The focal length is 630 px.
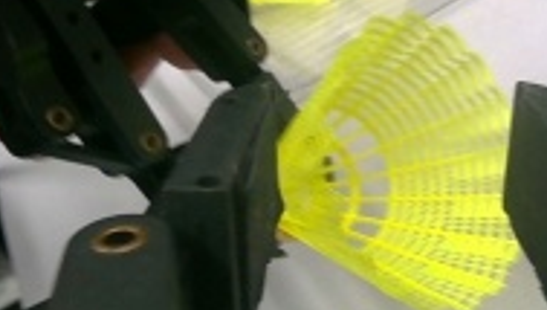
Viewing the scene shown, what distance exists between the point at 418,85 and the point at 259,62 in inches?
2.05

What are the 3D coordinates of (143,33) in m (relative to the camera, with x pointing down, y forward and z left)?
(-0.037, 0.195, 0.039)

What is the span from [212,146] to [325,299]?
130mm

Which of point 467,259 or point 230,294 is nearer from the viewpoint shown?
point 230,294

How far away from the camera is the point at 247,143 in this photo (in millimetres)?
88

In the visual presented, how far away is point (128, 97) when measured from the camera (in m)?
0.15

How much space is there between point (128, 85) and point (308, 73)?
158 mm

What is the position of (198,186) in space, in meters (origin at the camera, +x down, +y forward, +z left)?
(0.004, 0.077, 0.009)

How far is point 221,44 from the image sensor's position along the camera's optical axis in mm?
183

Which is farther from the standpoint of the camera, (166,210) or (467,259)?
(467,259)

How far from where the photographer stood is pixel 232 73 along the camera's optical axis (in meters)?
0.19

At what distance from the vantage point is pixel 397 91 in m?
0.16

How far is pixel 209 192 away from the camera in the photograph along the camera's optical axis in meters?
0.07

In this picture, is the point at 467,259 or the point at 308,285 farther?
the point at 308,285

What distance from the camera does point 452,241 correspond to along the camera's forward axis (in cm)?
14.9

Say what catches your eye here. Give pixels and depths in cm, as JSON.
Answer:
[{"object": "skirt", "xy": [403, 163], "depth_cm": 16.2}]

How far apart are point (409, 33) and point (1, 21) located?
0.09m

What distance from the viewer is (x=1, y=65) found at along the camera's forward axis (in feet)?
0.44
